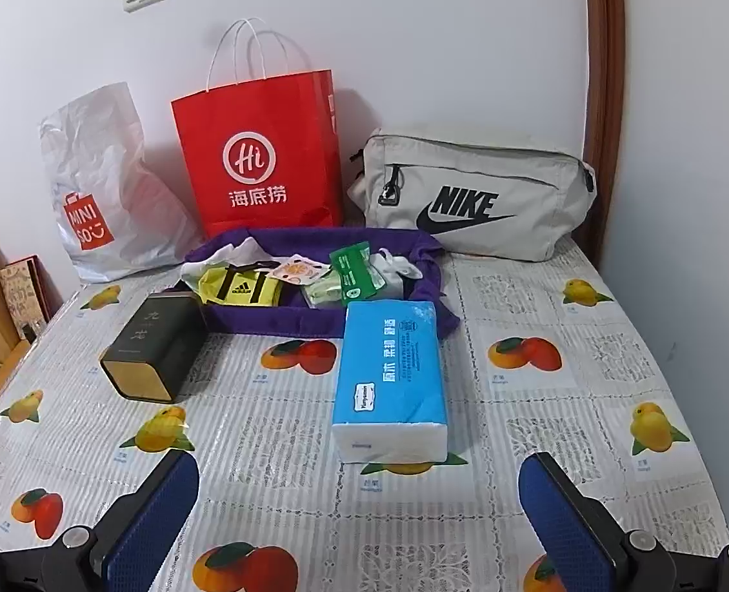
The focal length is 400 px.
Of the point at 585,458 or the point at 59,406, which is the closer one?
the point at 585,458

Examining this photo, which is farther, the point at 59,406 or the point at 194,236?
the point at 194,236

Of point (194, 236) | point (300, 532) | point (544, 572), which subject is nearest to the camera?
point (544, 572)

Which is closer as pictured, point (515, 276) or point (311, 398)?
point (311, 398)

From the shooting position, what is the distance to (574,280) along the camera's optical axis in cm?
52.3

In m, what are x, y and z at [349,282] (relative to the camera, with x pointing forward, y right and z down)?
(0.482, -0.018, -0.017)

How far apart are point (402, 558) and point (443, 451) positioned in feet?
0.305

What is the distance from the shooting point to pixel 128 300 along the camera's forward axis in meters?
0.553

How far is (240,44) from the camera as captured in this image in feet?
1.869

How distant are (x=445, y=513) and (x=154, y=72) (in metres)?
0.804

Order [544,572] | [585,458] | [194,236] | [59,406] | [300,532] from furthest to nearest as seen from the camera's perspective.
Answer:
[194,236], [59,406], [585,458], [300,532], [544,572]

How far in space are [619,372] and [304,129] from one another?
1.690 feet

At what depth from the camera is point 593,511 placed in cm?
7.1

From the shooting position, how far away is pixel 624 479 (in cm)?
26.4

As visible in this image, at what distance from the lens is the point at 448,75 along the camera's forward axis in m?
0.610

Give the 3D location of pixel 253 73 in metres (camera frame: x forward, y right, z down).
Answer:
(0.601, -0.189, -0.395)

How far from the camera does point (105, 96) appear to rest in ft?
1.446

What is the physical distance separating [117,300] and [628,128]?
36.42 inches

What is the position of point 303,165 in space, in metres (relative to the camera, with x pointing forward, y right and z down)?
(0.566, -0.089, -0.196)

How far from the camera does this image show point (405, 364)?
1.060ft

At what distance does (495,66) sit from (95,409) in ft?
2.617

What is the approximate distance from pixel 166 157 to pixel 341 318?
52.4 centimetres

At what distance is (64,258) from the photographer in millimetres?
770
